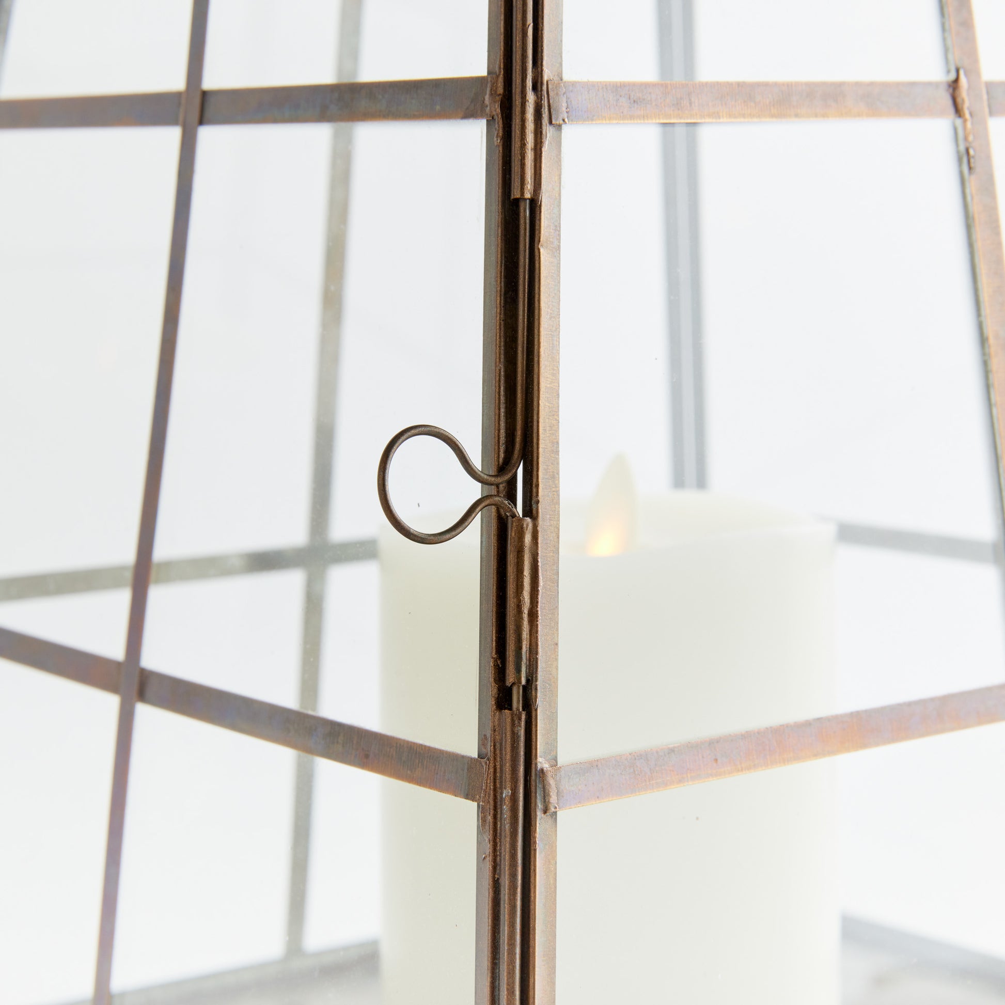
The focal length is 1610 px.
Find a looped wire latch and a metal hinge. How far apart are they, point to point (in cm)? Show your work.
Looped wire latch: pixel (455, 443), depth: about 26.3 cm
Metal hinge: pixel (518, 607), depth: about 26.8 cm
Difference in the image plane: about 2.9 cm
Depth difference = 26.8 - 26.3 = 0.5 cm
Total distance = sqrt(difference in the image plane^2 + depth difference^2) = sqrt(2.9^2 + 0.5^2) = 2.9 cm
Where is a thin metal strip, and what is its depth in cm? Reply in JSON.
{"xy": [741, 100], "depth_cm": 27.8}
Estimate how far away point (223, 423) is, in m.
0.301
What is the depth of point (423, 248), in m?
0.277
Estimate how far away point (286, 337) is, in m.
0.292
